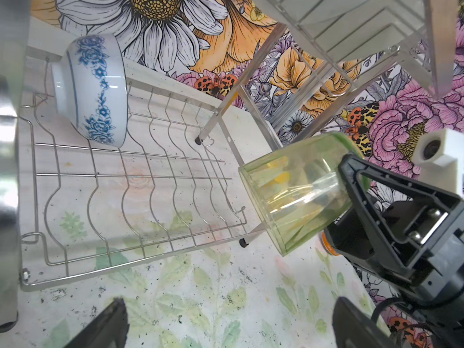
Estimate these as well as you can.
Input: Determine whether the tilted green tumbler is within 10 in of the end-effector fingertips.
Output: Yes
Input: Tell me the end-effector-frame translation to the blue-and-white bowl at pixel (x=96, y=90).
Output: 4.9 in to the left, 2.4 in up, 6.8 in forward
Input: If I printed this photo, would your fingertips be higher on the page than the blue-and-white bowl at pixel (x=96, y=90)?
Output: No
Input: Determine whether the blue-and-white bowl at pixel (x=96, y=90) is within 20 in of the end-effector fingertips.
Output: Yes
